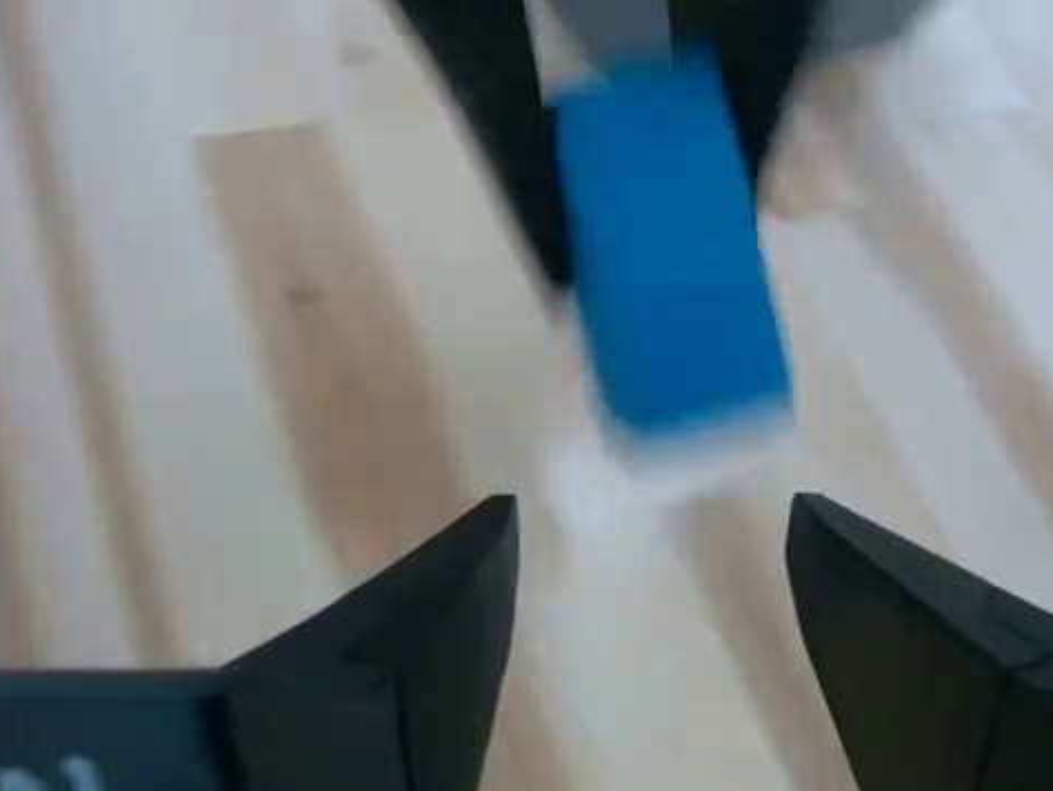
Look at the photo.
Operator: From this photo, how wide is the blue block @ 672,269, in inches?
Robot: 1.2 inches.
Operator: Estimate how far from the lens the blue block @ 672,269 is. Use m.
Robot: 0.123 metres.
